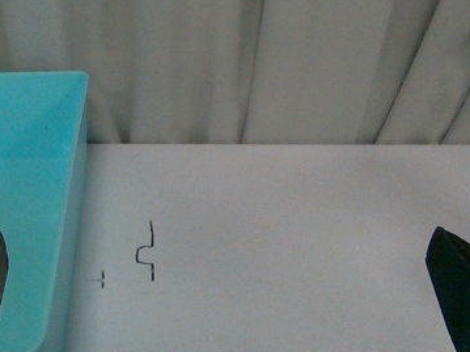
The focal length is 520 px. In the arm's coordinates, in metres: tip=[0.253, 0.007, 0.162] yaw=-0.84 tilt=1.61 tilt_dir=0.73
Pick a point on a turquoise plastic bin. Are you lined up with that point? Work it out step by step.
Turquoise plastic bin: at (38, 198)
Where the gripper would land if lowered vertically: below the picture
Error right in the picture ≈ -0.122 m
Error up in the picture ≈ 0.332 m
Picture right, in the arm's axes = (cos(yaw), sin(yaw)) = (cos(-0.84), sin(-0.84)) = (0.667, -0.745)
Picture up, in the arm's axes = (-sin(yaw), cos(yaw)) = (0.745, 0.667)
Move = error right · picture right + error up · picture up = -0.122 · (0.667, -0.745) + 0.332 · (0.745, 0.667) = (0.166, 0.312) m
Goal = tip + move = (0.253, 0.007) + (0.166, 0.312) = (0.419, 0.319) m
Length of the move = √(0.166² + 0.312²) = 0.353 m
Lined up (within 0.02 m)? 0.353 ≥ 0.02, so no
